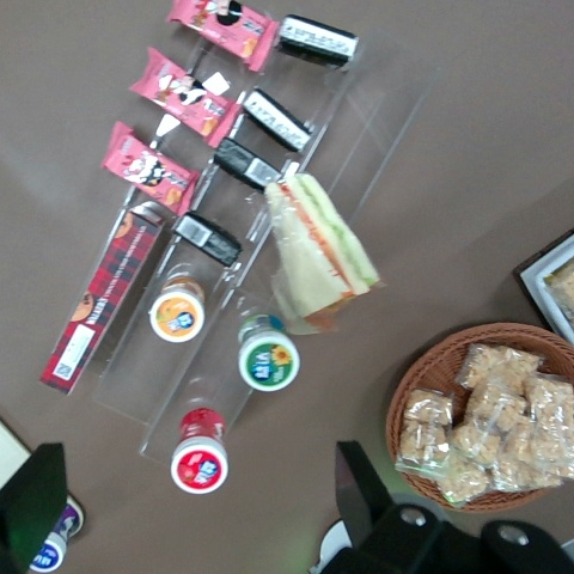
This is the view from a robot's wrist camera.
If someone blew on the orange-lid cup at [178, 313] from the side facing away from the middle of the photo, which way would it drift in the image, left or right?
right
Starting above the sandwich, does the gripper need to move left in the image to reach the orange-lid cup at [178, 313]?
yes
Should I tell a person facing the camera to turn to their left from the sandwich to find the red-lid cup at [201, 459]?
no
